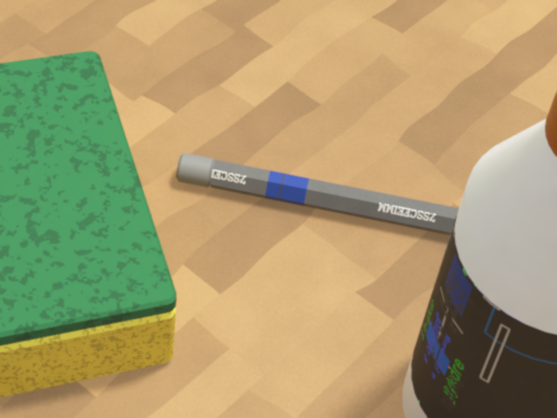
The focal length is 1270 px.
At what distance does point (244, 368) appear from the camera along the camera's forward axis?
0.376m

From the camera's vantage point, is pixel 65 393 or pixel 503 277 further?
pixel 65 393

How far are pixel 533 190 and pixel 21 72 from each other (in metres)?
0.182

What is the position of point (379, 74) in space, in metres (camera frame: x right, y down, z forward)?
(0.037, -0.049, 0.464)

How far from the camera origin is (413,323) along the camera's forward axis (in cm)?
39.3

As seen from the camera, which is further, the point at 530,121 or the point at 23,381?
the point at 530,121

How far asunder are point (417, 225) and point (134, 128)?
102 millimetres

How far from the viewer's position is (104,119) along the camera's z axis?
0.391 metres

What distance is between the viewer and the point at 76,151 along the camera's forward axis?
0.382 m

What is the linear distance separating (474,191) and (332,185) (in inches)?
4.43

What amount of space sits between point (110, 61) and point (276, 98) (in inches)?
2.40

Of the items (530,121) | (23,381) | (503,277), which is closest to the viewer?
(503,277)

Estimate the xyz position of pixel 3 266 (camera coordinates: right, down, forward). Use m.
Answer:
(-0.076, 0.016, 0.352)

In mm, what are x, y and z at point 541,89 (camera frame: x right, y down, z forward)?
(97, -44, 467)

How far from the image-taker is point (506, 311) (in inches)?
11.88

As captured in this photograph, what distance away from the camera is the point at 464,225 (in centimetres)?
30.7

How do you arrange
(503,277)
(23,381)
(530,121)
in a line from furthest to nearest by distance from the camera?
(530,121) → (23,381) → (503,277)

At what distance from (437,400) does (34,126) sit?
0.479 ft

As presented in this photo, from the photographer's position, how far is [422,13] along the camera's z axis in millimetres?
488

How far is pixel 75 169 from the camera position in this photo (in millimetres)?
377

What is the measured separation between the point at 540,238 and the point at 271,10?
0.217 meters

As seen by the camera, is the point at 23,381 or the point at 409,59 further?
the point at 409,59

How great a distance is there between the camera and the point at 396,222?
414 millimetres
